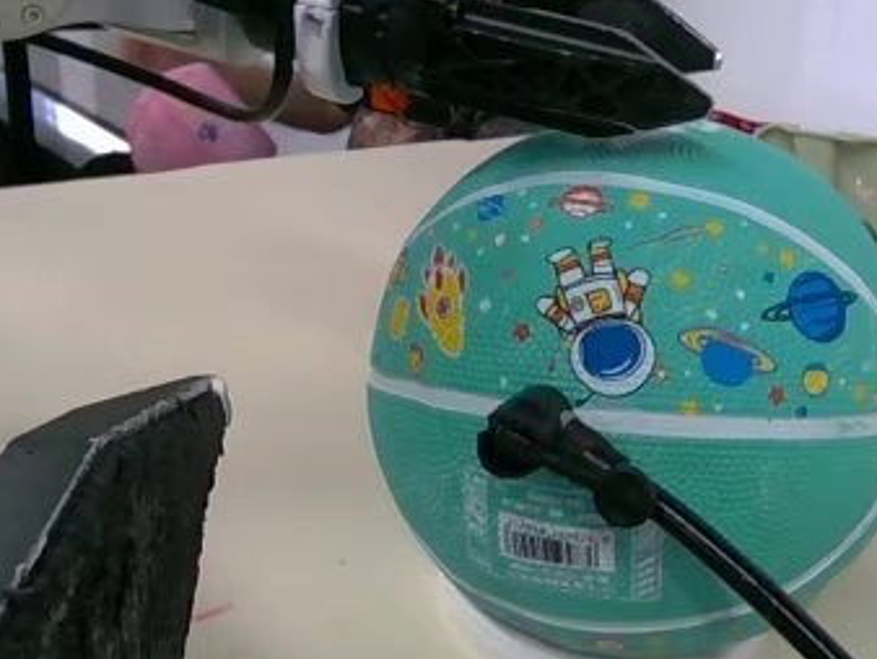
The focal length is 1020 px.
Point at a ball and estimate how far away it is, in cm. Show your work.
Pixel: (675, 278)
Edges: (622, 142), (664, 657)
Size in pixels = sqrt((664 - 622)^2 + (657 - 142)^2) = 517 px
Physical size: about 14.8 cm
Depth = focal length * physical size / size in pixels = 1020 * 14.8 / 517 = 29.2 cm
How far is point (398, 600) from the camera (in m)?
0.34
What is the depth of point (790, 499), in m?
0.27
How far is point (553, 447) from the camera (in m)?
0.24
